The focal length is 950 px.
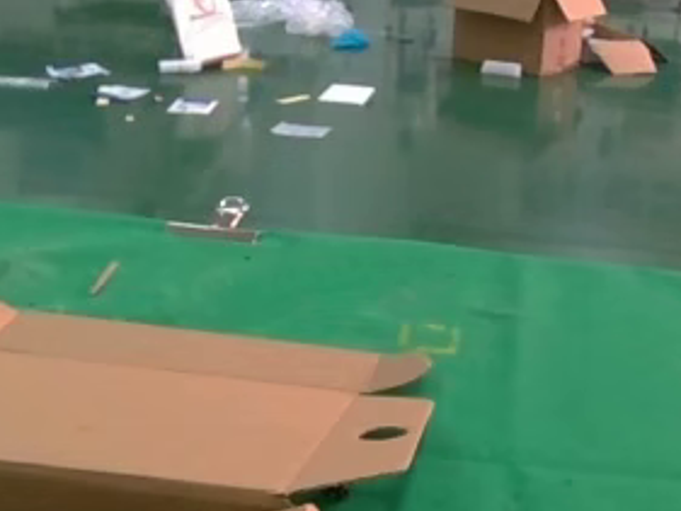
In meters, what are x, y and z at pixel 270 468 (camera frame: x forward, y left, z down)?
(0.429, 0.030, 0.095)

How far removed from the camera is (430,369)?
0.587 meters

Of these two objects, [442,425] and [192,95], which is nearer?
[442,425]

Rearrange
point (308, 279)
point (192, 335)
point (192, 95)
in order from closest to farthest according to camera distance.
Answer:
point (192, 335)
point (308, 279)
point (192, 95)

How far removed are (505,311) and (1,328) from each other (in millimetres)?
328

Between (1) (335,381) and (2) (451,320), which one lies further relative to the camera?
(2) (451,320)

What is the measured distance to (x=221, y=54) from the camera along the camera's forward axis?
4027mm

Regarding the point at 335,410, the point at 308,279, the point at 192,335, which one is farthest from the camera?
the point at 308,279

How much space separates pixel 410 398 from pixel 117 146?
110.41 inches

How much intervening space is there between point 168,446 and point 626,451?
9.65 inches

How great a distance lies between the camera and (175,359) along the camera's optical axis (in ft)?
1.946

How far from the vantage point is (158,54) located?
4.147m

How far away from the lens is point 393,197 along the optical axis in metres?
2.868

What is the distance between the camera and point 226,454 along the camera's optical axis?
0.446 m

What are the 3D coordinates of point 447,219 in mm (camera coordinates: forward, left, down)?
(2743, -312, -105)

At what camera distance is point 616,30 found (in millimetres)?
4611

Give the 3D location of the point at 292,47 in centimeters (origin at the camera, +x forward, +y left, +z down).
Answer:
(428.9, 20.7, -92.8)

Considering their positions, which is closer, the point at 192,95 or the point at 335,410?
the point at 335,410

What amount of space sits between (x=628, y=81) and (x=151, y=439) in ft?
12.659

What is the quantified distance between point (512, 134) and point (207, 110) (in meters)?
1.110

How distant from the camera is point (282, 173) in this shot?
3.035 m

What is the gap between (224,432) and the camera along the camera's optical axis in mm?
479

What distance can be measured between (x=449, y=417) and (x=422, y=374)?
3.4 centimetres
